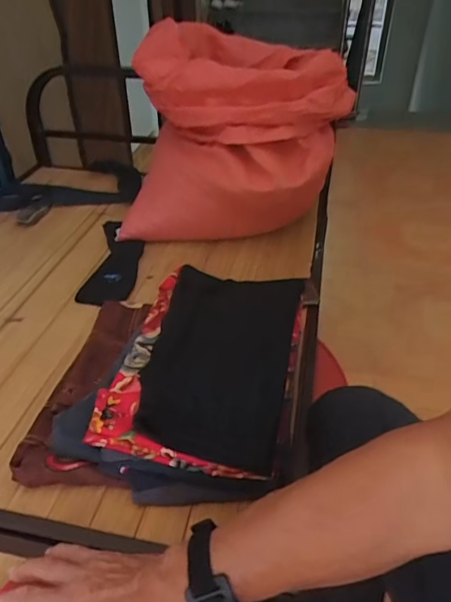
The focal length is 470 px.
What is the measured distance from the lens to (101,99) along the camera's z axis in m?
1.318

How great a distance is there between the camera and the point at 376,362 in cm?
129.4

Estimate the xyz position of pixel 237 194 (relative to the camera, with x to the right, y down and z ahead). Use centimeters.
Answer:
(2.1, -19.4, 85.8)

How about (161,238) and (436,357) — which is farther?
(436,357)

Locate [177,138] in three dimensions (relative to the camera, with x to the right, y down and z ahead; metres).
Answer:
(-0.092, -0.309, 0.897)

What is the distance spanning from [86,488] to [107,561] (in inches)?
4.81

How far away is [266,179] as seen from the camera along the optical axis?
823 mm

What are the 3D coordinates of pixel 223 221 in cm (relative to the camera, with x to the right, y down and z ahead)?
(-0.3, -15.4, 91.5)

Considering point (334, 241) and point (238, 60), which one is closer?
point (238, 60)

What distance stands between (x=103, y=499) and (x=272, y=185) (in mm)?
569

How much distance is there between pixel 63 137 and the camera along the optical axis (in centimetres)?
129.0

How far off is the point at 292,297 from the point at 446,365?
27.64 inches

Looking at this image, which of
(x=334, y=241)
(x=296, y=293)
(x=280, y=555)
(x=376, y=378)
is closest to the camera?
(x=280, y=555)

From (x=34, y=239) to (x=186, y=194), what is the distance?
353 millimetres

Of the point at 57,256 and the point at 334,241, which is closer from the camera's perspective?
the point at 57,256

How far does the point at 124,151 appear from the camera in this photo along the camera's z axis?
1.409 meters

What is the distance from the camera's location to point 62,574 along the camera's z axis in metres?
0.407

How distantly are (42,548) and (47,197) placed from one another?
2.689 feet

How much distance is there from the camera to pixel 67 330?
2.513 ft

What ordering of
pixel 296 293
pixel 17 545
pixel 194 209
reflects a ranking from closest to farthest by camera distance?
1. pixel 17 545
2. pixel 296 293
3. pixel 194 209

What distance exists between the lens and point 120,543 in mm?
482

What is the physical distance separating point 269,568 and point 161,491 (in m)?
0.198

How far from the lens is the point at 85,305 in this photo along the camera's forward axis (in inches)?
32.05
